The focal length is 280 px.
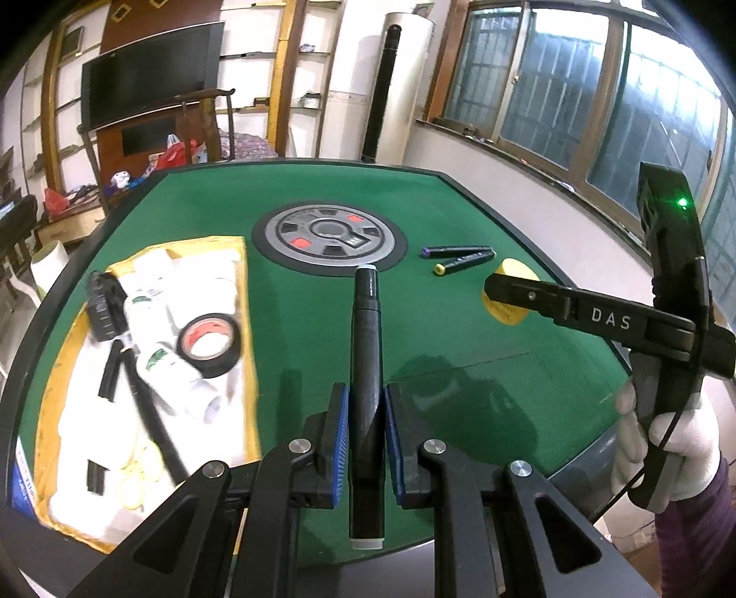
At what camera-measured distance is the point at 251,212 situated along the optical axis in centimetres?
42.1

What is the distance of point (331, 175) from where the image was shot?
0.619 meters

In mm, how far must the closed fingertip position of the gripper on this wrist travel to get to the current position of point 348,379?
104

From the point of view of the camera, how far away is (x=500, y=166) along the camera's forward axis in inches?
49.49

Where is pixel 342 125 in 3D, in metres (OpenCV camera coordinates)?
(-0.167, -1.581, 1.937)

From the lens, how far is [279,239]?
37.0cm

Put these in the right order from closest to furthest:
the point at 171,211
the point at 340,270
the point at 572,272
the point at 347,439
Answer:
the point at 347,439 < the point at 340,270 < the point at 171,211 < the point at 572,272

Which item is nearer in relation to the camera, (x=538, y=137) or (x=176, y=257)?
(x=176, y=257)

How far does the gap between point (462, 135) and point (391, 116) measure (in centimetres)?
53.3

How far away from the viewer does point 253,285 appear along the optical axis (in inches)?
11.62

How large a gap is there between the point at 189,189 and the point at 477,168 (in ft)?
5.058

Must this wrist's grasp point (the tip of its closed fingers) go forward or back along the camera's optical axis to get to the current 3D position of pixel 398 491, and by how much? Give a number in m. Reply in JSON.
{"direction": "back", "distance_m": 0.066}

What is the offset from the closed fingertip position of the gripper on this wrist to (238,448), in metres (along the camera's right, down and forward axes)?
(-0.086, 0.056, 0.036)

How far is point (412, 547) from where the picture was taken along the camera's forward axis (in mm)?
138

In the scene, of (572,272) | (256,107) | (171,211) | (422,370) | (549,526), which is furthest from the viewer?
(256,107)

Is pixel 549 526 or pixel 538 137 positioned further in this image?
pixel 538 137

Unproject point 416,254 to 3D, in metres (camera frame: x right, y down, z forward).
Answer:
(0.077, -0.092, 0.402)

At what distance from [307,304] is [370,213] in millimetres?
266

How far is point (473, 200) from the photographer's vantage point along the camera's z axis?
0.652 meters

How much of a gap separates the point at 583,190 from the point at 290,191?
48.96 inches

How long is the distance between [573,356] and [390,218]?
0.373 m

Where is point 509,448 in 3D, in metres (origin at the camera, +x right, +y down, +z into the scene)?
(0.128, 0.114, 0.203)

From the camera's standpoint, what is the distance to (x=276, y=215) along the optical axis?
0.425 m

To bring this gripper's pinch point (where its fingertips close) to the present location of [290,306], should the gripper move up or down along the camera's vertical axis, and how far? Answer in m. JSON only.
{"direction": "up", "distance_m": 0.046}

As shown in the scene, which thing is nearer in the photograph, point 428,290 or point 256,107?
point 428,290

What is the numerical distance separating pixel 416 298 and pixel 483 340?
3.58 inches

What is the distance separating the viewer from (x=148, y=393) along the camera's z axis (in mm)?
165
